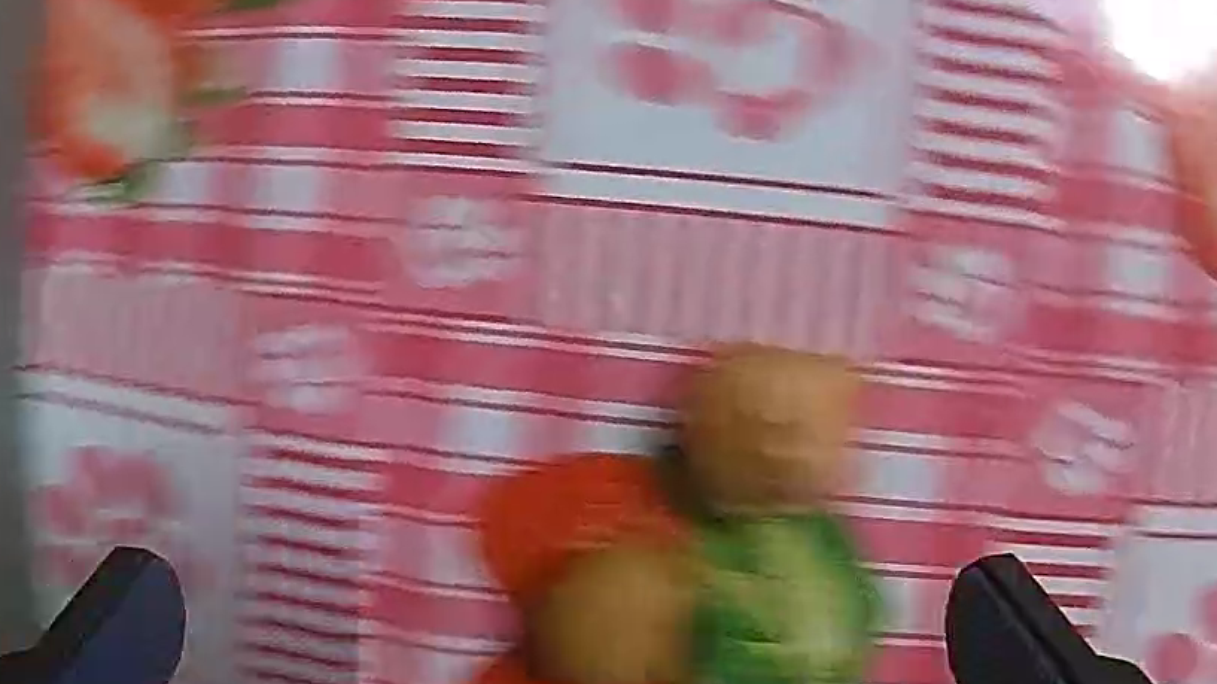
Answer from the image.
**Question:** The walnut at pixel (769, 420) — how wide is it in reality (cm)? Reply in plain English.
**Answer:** I'd estimate 2.9 centimeters.

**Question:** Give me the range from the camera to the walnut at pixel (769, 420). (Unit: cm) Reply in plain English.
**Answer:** I'd estimate 14.7 centimeters.

